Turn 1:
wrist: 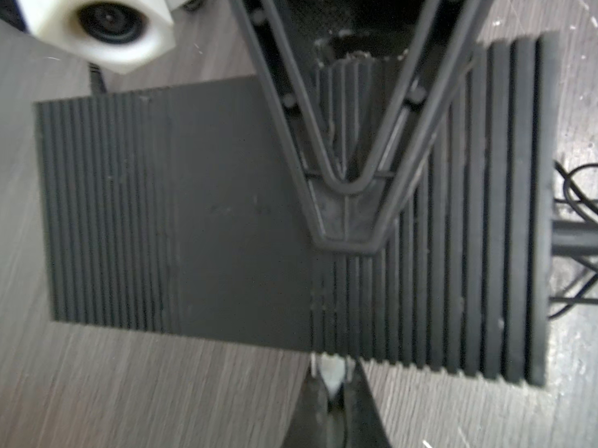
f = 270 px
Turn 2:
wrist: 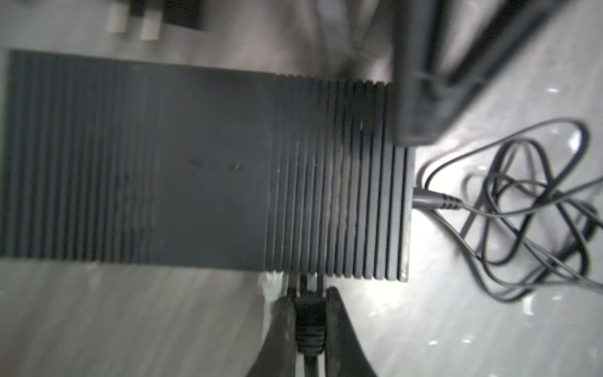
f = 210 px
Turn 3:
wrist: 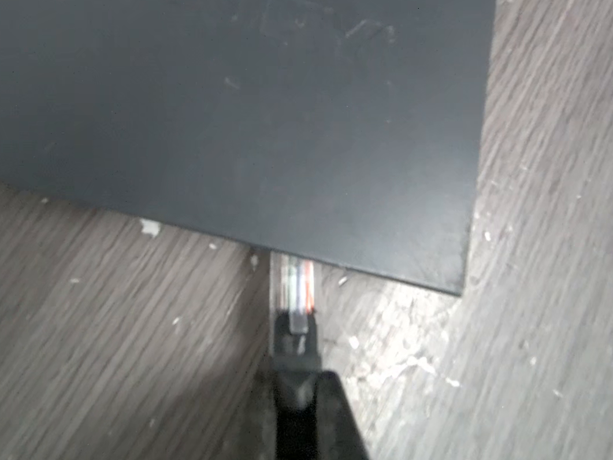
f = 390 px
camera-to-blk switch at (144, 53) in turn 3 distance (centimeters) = 9
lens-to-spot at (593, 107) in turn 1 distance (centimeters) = 11
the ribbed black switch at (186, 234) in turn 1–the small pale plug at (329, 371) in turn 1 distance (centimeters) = 6
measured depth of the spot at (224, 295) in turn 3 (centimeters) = 10
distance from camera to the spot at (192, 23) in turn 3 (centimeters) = 9
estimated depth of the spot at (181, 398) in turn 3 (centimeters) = 10
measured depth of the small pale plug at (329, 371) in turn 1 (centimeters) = 8
